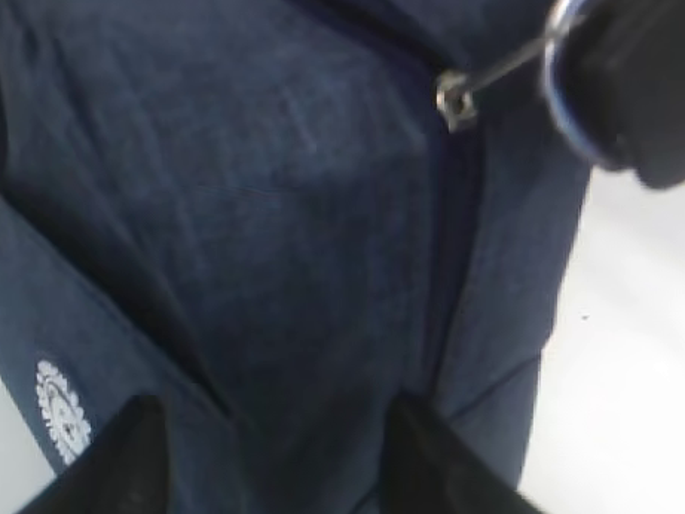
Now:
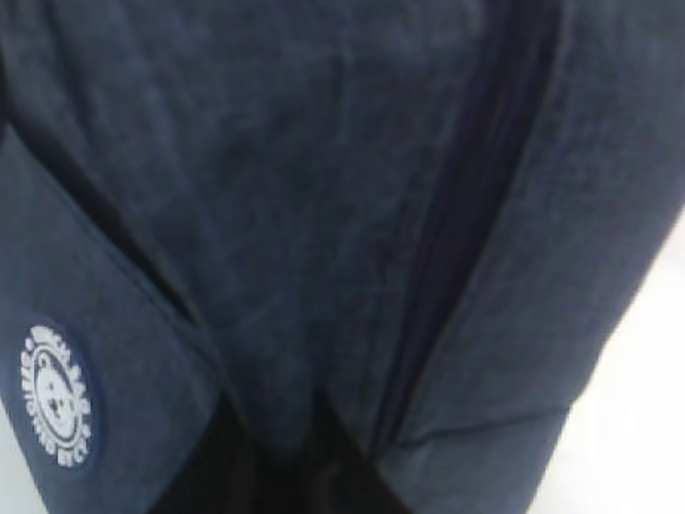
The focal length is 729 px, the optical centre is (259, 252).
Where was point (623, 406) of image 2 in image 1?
[567, 447]
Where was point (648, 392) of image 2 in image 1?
[589, 435]
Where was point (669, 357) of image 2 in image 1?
[608, 402]
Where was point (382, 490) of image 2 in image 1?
on the gripper
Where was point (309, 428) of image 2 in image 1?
on the gripper
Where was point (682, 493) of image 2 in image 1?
out of view
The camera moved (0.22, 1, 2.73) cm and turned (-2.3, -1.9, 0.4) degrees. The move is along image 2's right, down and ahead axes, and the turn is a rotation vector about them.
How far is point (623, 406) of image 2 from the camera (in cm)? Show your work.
In image 1: (567, 447)
Lens distortion: small
Without the rotation = (567, 447) rotated by (2.3, 1.9, -0.4) degrees = (594, 416)
Parallax in x = 594 − 623 = -29 px
Pixels from centre = 594 − 259 = 335 px
Depth = (focal length × move right − pixels from centre × move ahead) ÷ parallax = (729 × 0.22 − 335 × 2.73) ÷ (-29) = (160.38 − 914.55) ÷ (-29) = -754.17 ÷ (-29) = 26.0 cm
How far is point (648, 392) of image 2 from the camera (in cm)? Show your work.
In image 1: (589, 435)
Lens distortion: small
Without the rotation = (589, 435) rotated by (2.3, 1.9, -0.4) degrees = (617, 404)
Parallax in x = 617 − 648 = -31 px
Pixels from centre = 617 − 259 = 358 px
Depth = (focal length × move right − pixels from centre × move ahead) ÷ parallax = (729 × 0.22 − 358 × 2.73) ÷ (-31) = (160.38 − 977.34) ÷ (-31) = -816.96 ÷ (-31) = 26.4 cm
